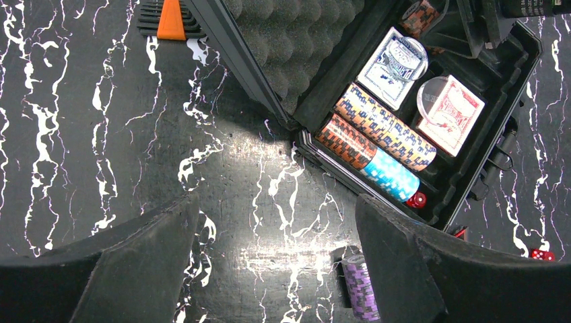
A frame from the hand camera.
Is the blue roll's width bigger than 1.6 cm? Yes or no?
yes
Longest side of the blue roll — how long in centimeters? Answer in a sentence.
It comes to about 6.6 cm.
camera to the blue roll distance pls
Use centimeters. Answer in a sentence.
I'd estimate 33.9 cm.
